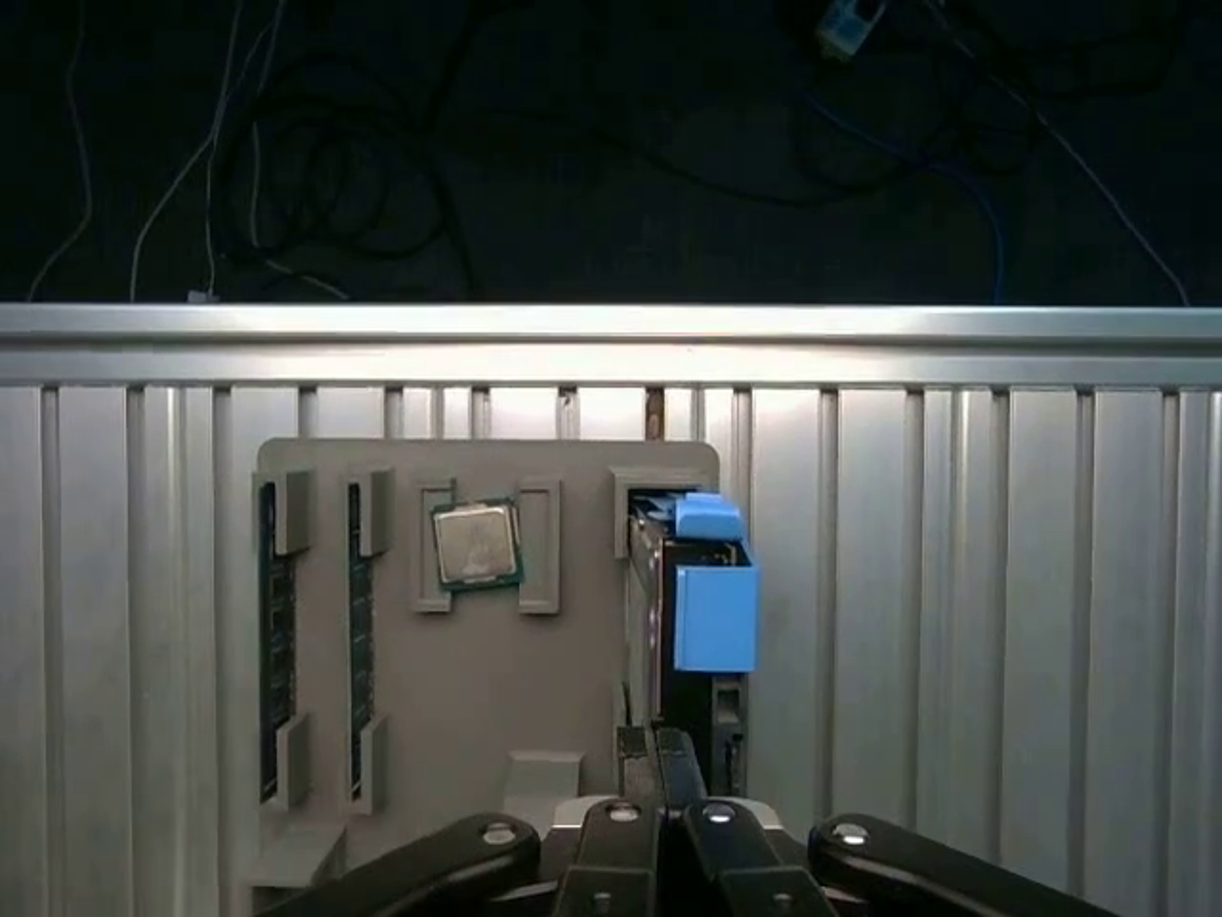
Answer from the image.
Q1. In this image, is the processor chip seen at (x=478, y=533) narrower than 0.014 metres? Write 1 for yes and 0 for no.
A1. 0

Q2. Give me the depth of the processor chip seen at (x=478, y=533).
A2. 327 millimetres

